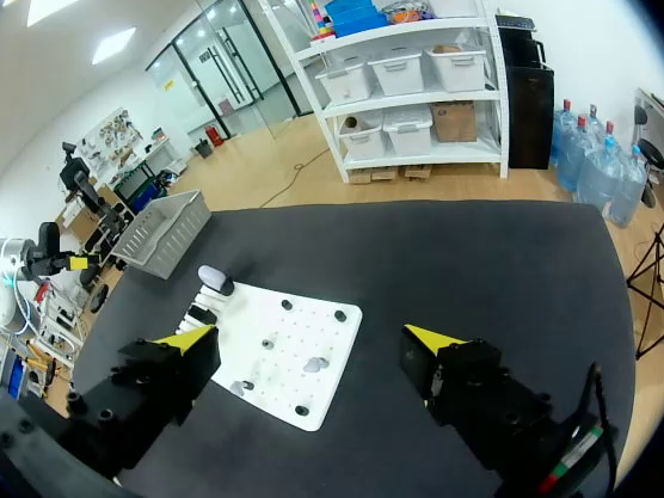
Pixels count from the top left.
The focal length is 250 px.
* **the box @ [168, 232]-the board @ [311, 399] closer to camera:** the board
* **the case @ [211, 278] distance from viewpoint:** 35.6 centimeters
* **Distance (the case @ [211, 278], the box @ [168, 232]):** 24.2 centimeters
